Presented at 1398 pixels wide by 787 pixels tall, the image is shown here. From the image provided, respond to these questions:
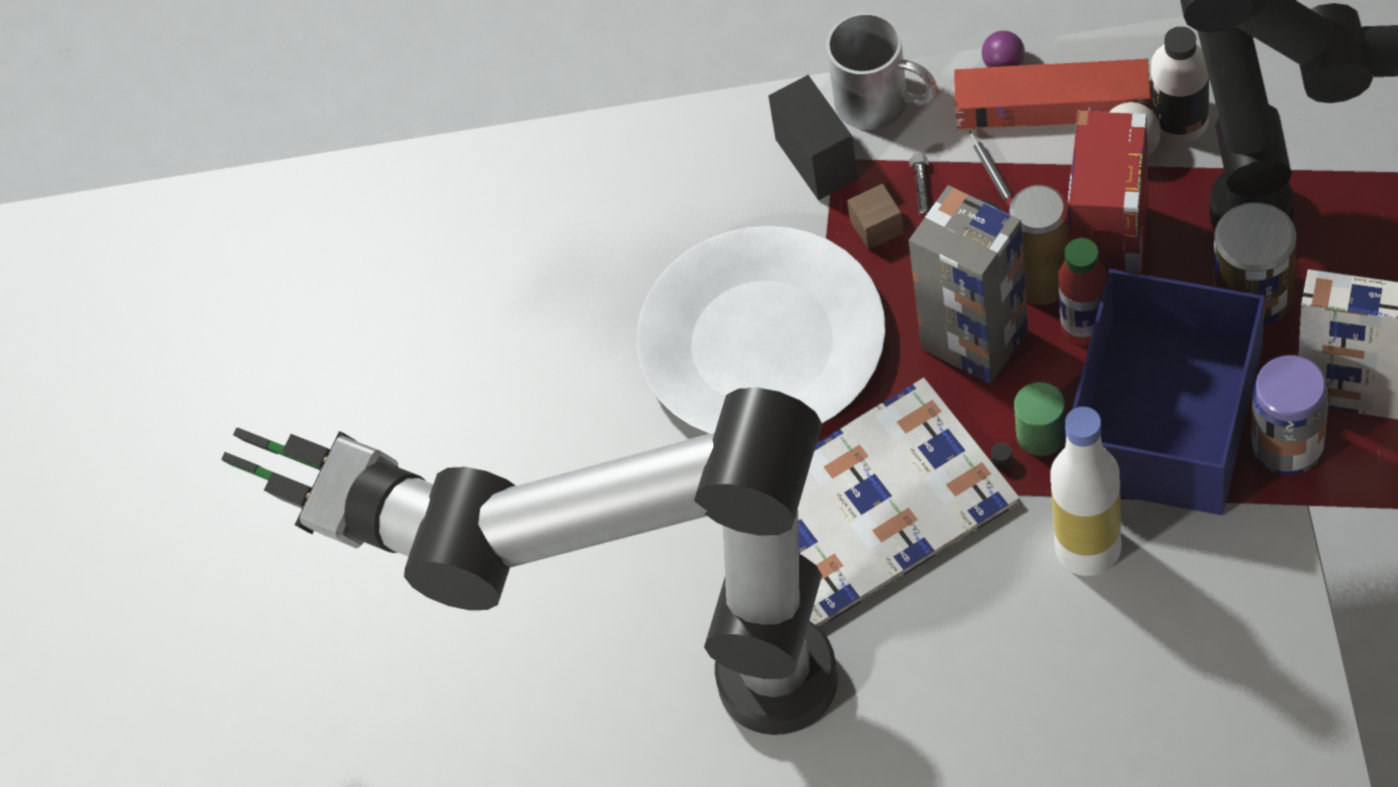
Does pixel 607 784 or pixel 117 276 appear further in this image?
pixel 117 276

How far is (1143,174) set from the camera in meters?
3.458

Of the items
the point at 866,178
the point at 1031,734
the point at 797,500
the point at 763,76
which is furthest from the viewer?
the point at 763,76

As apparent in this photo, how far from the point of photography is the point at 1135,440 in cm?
345.1

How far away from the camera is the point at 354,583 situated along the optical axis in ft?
11.387

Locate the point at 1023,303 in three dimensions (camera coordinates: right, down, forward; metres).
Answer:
(0.301, -0.084, 3.474)

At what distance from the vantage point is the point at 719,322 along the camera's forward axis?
11.690ft

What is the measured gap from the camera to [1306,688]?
3314 millimetres

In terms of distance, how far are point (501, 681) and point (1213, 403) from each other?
0.704 meters

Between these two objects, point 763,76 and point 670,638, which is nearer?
point 670,638

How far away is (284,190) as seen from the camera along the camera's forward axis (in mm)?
3700

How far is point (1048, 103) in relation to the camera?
142.04 inches

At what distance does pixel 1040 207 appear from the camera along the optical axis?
11.268ft

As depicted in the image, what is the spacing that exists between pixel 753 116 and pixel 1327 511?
100.4cm

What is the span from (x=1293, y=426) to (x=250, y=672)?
3.194 feet

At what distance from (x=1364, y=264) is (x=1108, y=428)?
0.977 ft

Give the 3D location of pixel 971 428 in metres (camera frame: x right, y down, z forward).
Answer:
(0.253, 0.033, 3.480)
